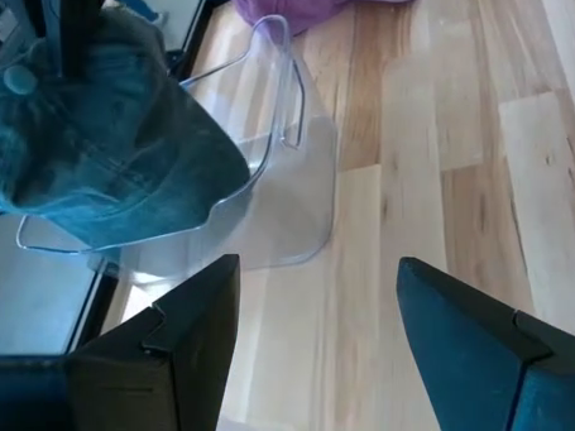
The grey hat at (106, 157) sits 232 mm from the gripper's fingertips.
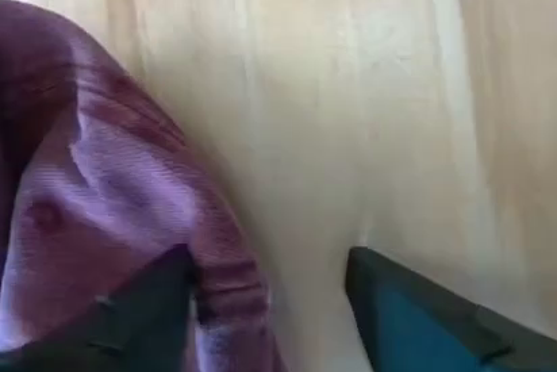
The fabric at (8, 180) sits 72 mm from the gripper's fingertips.
